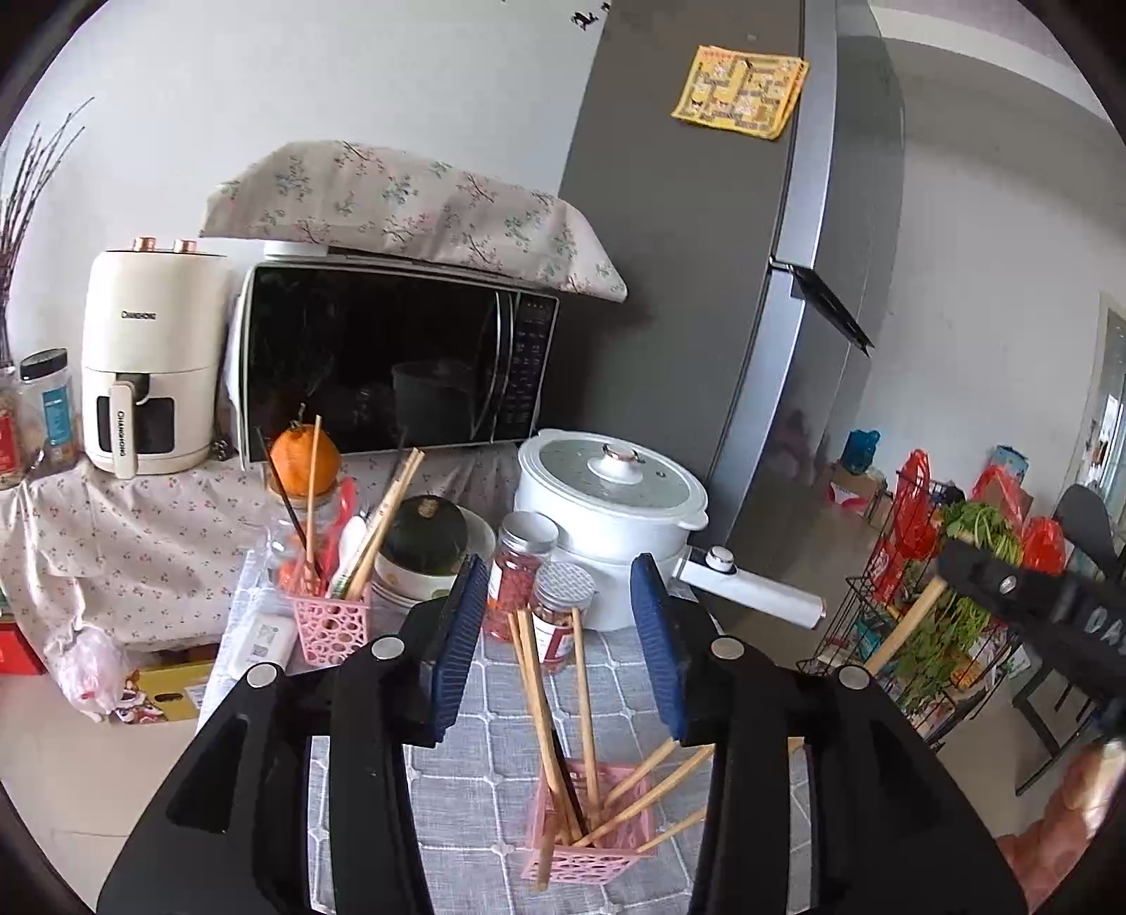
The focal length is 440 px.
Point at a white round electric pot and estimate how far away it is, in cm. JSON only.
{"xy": [619, 500], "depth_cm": 46.2}
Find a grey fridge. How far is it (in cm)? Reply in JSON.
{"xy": [752, 252], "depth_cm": 57.0}
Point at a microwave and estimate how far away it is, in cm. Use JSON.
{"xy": [400, 350], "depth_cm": 52.0}
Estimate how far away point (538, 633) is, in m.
0.400
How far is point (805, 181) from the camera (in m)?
0.478
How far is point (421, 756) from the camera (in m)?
0.296
